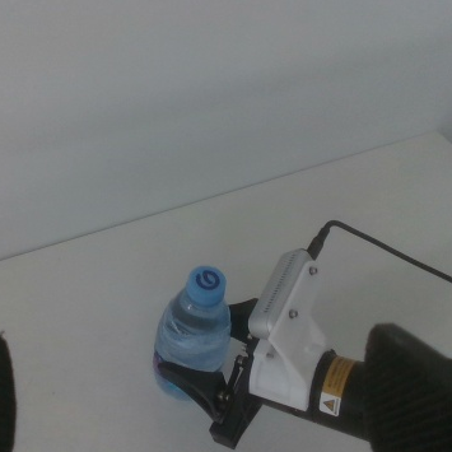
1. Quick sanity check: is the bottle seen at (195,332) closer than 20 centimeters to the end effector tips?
no
